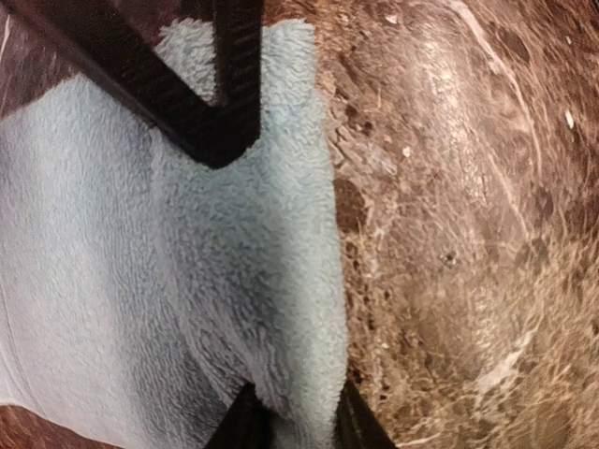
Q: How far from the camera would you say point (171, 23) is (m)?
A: 0.106
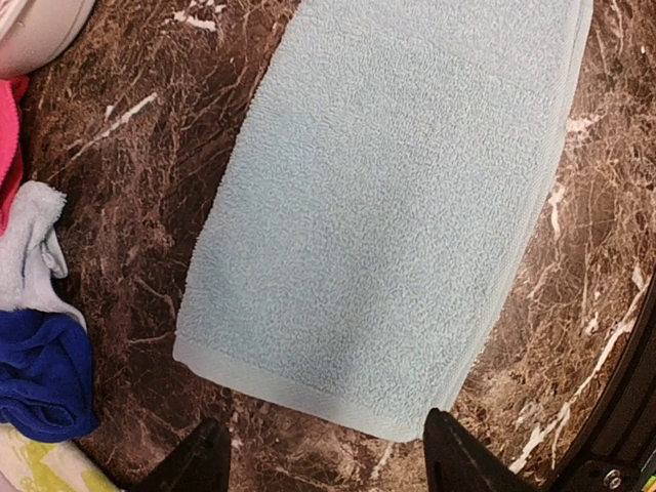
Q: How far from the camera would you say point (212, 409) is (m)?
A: 0.191
